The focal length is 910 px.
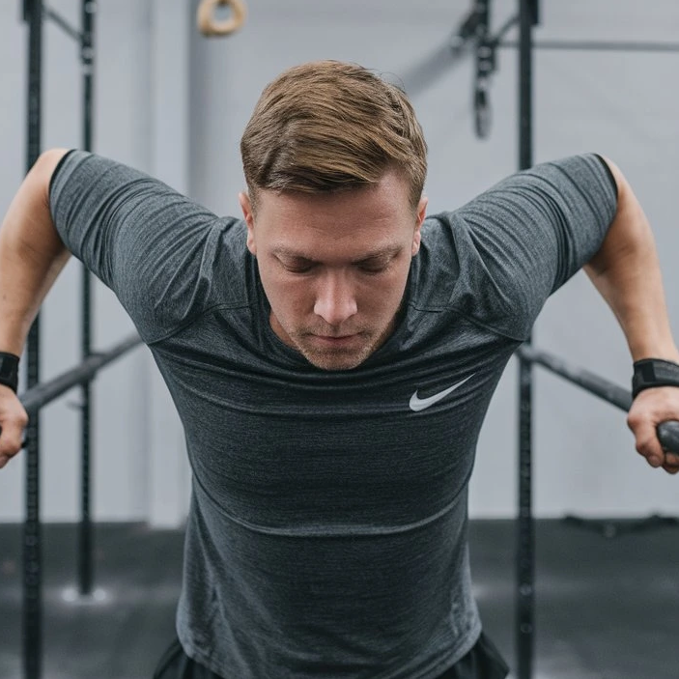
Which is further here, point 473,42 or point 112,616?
point 473,42

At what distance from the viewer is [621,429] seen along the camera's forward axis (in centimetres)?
427

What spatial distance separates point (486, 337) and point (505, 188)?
0.24 m

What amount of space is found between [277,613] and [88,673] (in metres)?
1.69

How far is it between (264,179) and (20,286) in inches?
19.5

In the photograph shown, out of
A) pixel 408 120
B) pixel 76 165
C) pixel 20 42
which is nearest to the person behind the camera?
pixel 408 120

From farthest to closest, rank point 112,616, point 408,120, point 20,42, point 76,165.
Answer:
point 20,42 > point 112,616 > point 76,165 > point 408,120

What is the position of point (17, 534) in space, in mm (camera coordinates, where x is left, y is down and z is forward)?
(1362, 824, 3885)

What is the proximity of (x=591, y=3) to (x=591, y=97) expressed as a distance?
1.45ft

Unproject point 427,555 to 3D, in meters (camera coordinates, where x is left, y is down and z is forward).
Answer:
(-0.11, 0.28, 1.18)

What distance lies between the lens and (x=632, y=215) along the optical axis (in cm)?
131

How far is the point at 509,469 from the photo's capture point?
13.9ft

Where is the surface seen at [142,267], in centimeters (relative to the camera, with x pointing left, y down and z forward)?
(24, -9, 109)

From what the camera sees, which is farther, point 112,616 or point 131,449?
point 131,449

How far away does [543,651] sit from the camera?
9.23 ft

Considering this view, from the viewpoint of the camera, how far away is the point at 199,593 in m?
1.26

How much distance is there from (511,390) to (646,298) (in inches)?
114

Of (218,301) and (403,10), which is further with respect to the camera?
(403,10)

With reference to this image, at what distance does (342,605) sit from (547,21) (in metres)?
3.61

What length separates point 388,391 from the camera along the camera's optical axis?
3.53ft

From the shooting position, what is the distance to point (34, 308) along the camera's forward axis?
1.31 meters

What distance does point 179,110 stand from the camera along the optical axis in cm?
391

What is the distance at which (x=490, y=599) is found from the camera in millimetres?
3213
